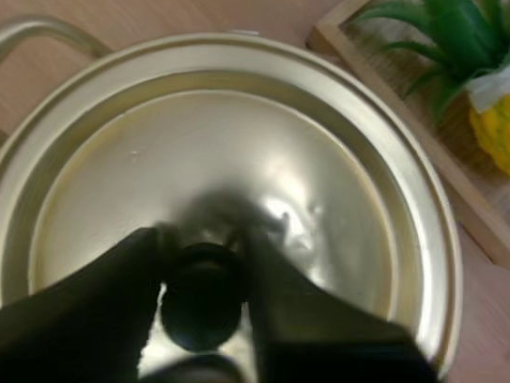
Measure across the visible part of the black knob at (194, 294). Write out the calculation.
Real size ≈ 2.3 cm
Edge pixels: (166, 286), (240, 308)
Size in pixels = √((240 − 166)² + (308 − 286)²) = 77 px
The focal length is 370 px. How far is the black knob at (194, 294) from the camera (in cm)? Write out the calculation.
Distance = focal length × real size / size in pixels = 370 × 2.3 / 77 = 11.1 cm
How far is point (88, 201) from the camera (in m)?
0.132
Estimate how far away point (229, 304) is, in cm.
11.0
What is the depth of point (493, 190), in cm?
19.0
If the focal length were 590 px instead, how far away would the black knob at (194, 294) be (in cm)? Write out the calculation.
Distance = focal length × real size / size in pixels = 590 × 2.3 / 77 = 17.6 cm
